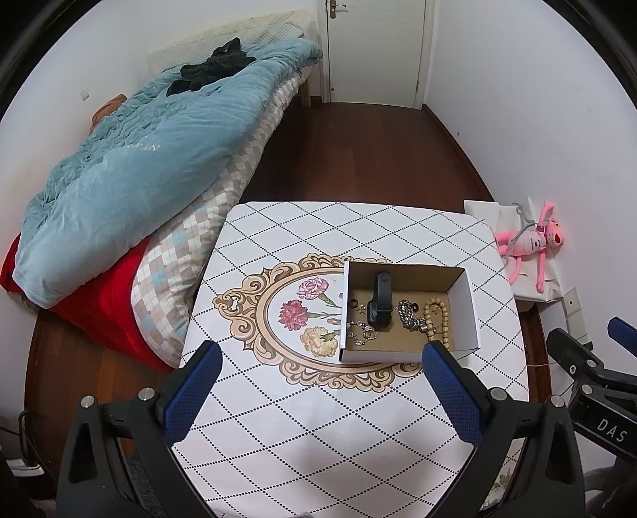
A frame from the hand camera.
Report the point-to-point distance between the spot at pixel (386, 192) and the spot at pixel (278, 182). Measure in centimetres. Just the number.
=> 54.9
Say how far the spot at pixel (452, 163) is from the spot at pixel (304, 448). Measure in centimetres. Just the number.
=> 162.3
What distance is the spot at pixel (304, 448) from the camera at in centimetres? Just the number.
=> 25.0
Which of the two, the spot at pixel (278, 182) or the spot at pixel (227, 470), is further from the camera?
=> spot at pixel (278, 182)
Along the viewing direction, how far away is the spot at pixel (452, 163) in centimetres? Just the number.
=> 128.7
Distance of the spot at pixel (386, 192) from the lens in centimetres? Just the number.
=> 112.9
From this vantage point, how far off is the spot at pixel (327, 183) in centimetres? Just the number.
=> 117.1
